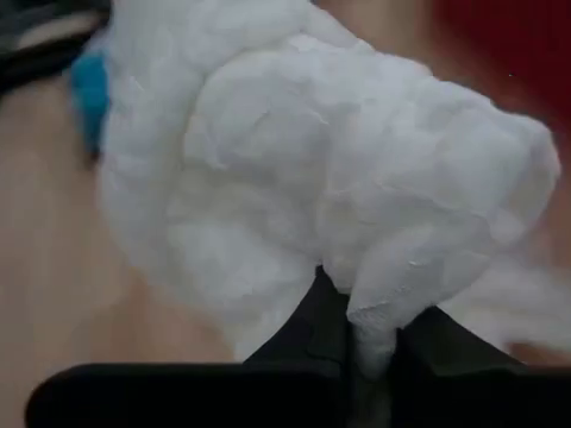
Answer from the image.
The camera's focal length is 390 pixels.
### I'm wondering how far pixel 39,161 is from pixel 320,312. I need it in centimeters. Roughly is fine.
My estimate is 50 centimeters.

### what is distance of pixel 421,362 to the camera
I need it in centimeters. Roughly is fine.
About 6 centimeters from the camera.

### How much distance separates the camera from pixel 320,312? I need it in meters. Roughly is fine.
0.08 meters or so.

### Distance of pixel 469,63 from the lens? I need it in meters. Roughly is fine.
About 0.39 meters.

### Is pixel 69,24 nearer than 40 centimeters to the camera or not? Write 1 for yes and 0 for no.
0

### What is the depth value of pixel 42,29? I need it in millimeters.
It's 671 millimeters away.

